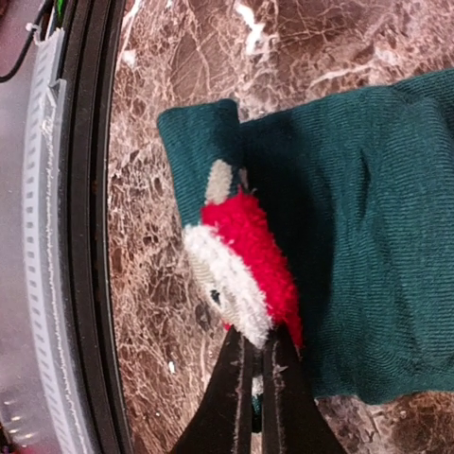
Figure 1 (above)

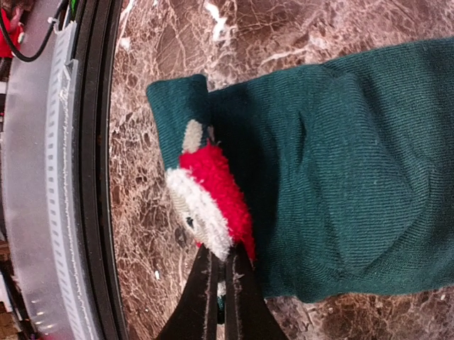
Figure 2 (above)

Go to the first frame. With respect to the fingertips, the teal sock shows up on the right side of the frame.
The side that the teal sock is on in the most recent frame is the right.
